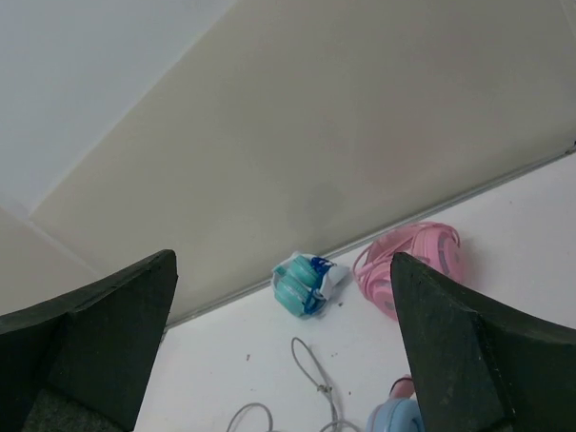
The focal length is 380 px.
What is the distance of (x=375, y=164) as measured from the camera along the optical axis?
742 millimetres

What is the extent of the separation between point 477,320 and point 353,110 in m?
0.64

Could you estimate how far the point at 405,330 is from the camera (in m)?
0.13

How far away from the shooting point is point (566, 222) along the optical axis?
0.54 meters

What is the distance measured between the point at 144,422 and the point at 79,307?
0.88m

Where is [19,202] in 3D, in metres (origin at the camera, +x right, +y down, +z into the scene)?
(-0.677, -0.035, 0.948)

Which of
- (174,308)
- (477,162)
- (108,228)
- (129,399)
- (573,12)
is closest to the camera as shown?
(129,399)

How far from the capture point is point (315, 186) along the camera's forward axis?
79.3 cm

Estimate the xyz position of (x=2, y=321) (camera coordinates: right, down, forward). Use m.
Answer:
(-0.061, 0.023, 0.081)

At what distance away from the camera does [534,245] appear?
54.6 centimetres

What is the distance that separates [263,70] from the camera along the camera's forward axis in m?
0.66

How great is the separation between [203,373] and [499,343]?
0.84m

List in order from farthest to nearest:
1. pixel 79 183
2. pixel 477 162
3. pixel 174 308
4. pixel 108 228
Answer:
pixel 174 308
pixel 108 228
pixel 79 183
pixel 477 162

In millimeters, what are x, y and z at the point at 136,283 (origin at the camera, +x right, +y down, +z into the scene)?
(-46, 20, 115)

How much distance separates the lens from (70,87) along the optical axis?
0.74 metres

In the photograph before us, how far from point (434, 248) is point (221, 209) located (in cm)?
49.8

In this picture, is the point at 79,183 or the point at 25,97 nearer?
the point at 25,97

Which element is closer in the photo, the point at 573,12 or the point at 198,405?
the point at 573,12

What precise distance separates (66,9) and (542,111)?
0.85 metres

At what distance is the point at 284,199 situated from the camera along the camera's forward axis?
2.703 feet

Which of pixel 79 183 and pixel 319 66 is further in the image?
pixel 79 183

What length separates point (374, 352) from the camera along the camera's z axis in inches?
22.97

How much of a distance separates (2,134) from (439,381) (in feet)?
3.35
